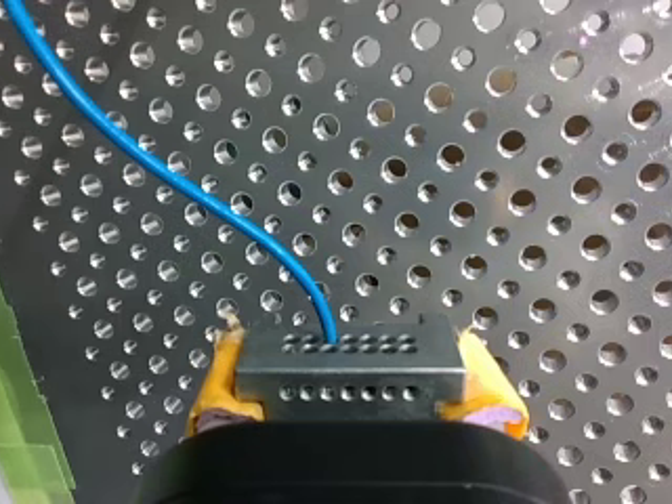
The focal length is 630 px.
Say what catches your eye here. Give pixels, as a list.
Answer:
- black connector (349, 364)
- cable (175, 183)

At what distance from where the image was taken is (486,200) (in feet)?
0.714

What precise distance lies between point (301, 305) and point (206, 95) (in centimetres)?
8.6

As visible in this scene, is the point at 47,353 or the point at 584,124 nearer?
the point at 584,124

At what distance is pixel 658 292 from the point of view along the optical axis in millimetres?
215

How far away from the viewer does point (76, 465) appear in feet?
0.996

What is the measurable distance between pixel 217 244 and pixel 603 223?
141 mm

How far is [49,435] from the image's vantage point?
11.88 inches

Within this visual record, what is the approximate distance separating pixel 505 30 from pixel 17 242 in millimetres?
211

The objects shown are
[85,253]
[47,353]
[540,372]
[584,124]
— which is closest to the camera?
[584,124]

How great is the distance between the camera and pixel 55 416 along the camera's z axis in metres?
0.297

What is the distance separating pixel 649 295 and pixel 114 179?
0.660ft

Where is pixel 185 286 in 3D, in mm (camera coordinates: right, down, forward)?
(-61, 14, 257)

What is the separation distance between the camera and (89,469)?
302 mm

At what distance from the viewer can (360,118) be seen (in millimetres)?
220

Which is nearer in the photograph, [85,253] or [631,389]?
[631,389]

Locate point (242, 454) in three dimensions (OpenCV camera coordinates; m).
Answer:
(-0.012, 0.026, 0.079)

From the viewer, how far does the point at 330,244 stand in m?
0.236
